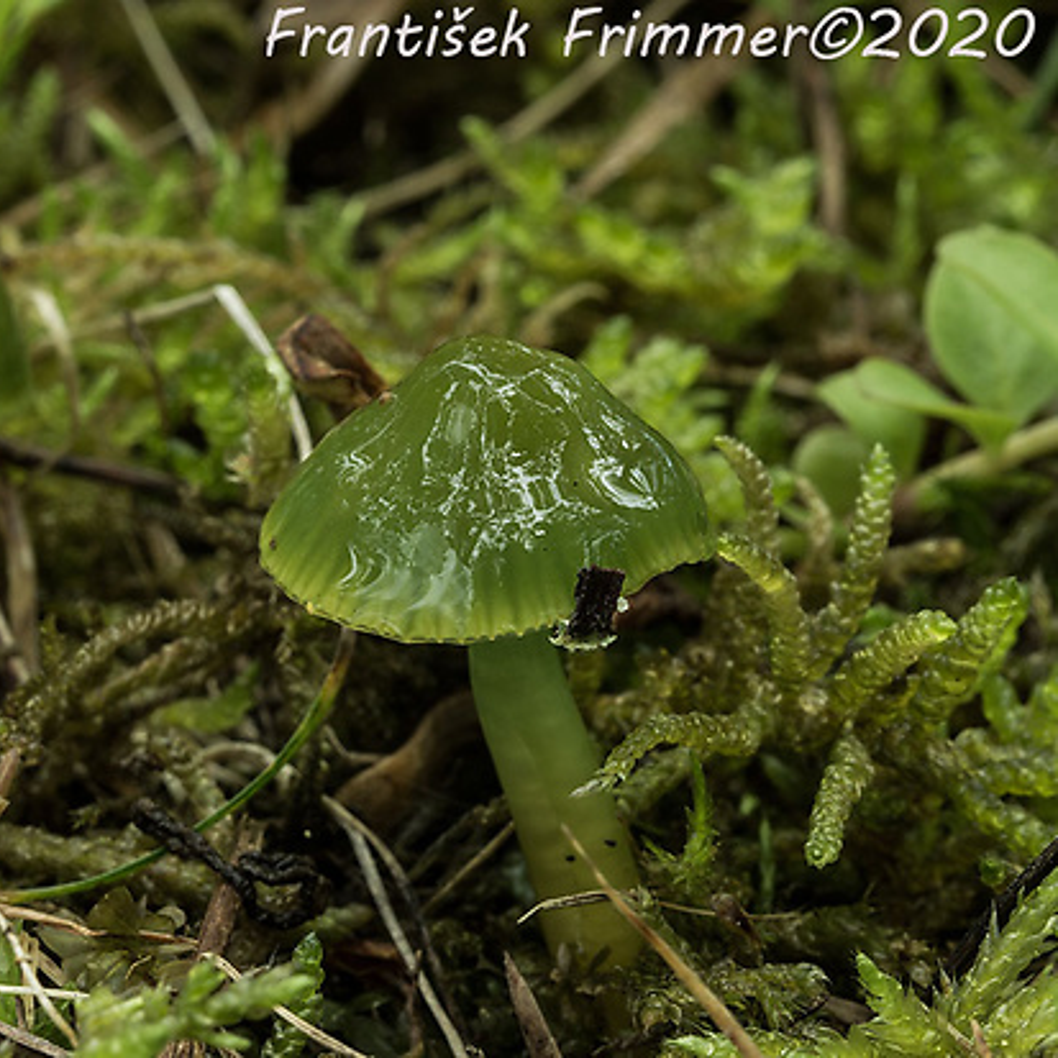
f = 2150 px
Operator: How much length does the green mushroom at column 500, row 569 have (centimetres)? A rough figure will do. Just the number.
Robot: 4
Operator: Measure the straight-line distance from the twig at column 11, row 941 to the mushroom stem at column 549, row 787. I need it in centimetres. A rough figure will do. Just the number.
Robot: 4
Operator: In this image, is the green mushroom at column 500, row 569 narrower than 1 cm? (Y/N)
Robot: N
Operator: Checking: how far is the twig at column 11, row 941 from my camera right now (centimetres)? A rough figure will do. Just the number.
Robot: 13
